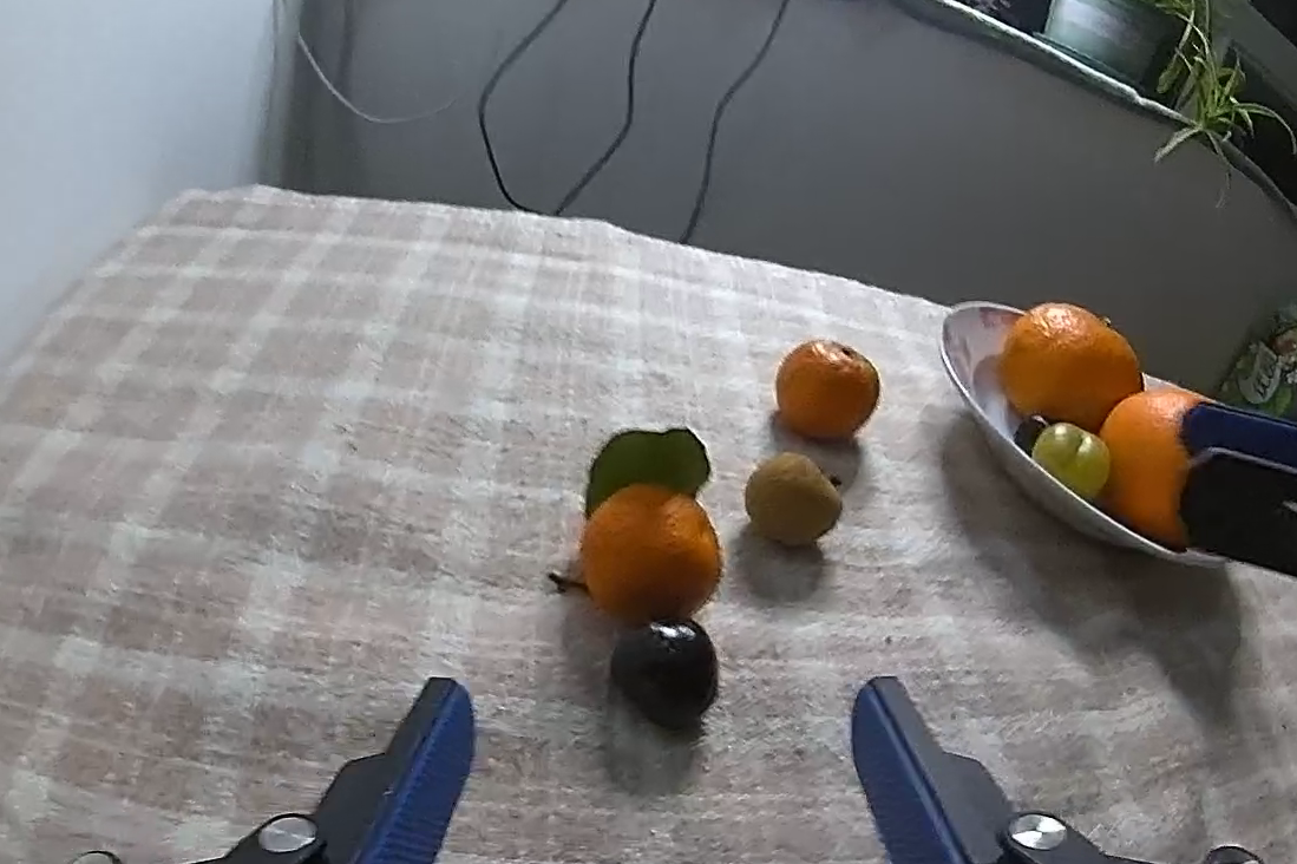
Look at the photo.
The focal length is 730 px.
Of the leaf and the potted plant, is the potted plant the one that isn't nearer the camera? Yes.
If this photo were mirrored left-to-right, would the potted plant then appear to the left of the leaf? Yes.
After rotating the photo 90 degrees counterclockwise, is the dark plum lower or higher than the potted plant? Lower.
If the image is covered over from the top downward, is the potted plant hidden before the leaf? Yes.
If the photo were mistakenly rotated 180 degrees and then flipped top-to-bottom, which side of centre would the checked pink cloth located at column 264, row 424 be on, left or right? Right.
